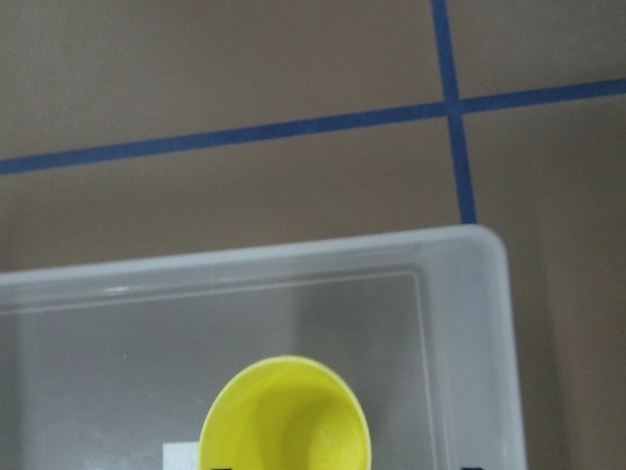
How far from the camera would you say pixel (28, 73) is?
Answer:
Roughly 30.2 centimeters
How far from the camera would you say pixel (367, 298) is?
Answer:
Roughly 28.2 centimeters
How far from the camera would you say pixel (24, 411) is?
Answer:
Roughly 28.2 centimeters
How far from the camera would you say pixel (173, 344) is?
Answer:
Roughly 28.3 centimeters
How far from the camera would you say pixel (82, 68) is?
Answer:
Roughly 30.1 centimeters
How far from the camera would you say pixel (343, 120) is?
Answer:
Roughly 29.4 centimeters
